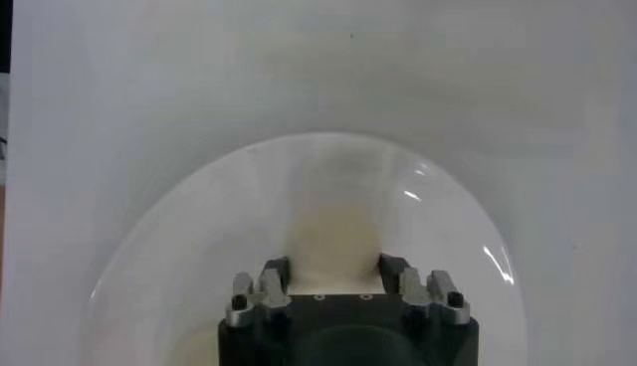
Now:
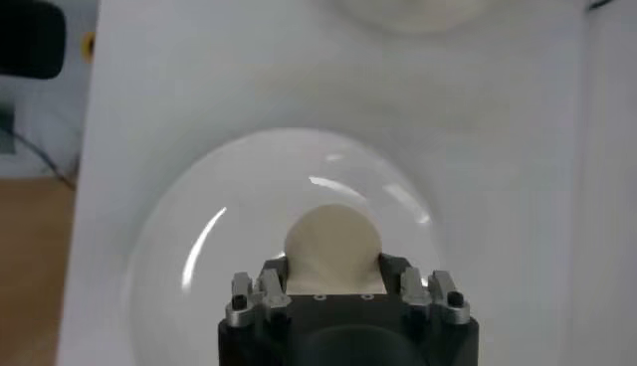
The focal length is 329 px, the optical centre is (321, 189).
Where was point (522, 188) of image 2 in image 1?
[623, 198]
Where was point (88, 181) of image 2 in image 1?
[18, 222]
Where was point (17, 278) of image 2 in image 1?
hidden
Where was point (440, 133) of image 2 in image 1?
[512, 128]
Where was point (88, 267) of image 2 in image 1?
[25, 342]
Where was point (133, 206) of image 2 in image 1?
[86, 253]
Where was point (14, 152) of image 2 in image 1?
[3, 158]
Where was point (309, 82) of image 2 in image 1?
[327, 63]
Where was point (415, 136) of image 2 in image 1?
[478, 134]
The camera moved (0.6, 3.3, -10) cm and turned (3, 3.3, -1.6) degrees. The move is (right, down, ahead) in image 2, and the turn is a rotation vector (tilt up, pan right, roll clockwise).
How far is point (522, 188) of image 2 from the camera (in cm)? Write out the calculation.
Match in image 1: (623, 198)
Lens distortion: small
Corrected for the turn = (623, 198) rotated by (-3, -3.3, 1.6) degrees = (590, 222)
Disparity in x = 590 − 522 = 68 px
Pixels from centre = 590 − 321 = 269 px
Depth = (focal length × move right − pixels from centre × move ahead) ÷ disparity = (329 × 0.6 − 269 × (-10)) ÷ 68 = (197.4 − (-2690)) ÷ 68 = 2887.4 ÷ 68 = 42.5 cm
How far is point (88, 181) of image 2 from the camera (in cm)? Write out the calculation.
Match in image 1: (18, 222)
Lens distortion: small
Corrected for the turn = (18, 222) rotated by (-3, -3.3, 1.6) degrees = (-22, 233)
Disparity in x = -22 − 88 = -110 px
Pixels from centre = -22 − 321 = -343 px
Depth = (focal length × move right − pixels from centre × move ahead) ÷ disparity = (329 × 0.6 − (-343) × (-10)) ÷ (-110) = (197.4 − 3430) ÷ (-110) = -3232.6 ÷ (-110) = 29.4 cm
